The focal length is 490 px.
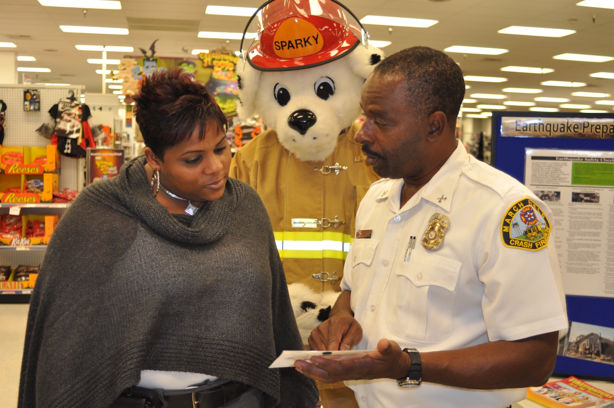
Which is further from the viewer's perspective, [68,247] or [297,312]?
[297,312]

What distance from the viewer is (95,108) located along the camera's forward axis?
9266mm

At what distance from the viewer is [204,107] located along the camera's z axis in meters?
1.54

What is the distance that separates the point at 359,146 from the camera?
2.46m

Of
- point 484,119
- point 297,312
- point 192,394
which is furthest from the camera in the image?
point 484,119

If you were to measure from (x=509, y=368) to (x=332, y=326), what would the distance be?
1.75 feet

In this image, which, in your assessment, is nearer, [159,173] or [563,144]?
[159,173]

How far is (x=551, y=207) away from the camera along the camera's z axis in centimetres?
272

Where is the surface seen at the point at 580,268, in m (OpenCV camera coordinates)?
(1.52, 0.36, 2.76)

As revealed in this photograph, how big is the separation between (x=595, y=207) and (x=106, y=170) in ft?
15.6

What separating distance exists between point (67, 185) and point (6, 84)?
1.35m

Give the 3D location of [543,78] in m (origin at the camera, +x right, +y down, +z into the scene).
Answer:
(7.07, -3.74, 14.78)

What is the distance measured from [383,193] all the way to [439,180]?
300 mm

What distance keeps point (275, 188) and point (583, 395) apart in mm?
1868

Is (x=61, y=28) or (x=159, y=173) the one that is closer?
(x=159, y=173)

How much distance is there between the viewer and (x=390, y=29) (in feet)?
32.0

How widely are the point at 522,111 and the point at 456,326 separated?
71.2 inches

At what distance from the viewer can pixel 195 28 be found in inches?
390

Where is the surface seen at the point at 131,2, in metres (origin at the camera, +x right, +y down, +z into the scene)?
(-2.92, -3.36, 8.25)

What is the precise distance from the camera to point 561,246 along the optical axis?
276 cm

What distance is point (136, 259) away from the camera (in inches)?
57.4

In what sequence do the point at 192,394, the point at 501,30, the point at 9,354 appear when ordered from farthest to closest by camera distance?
the point at 501,30 → the point at 9,354 → the point at 192,394

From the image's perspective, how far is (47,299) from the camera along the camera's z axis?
1.43 m
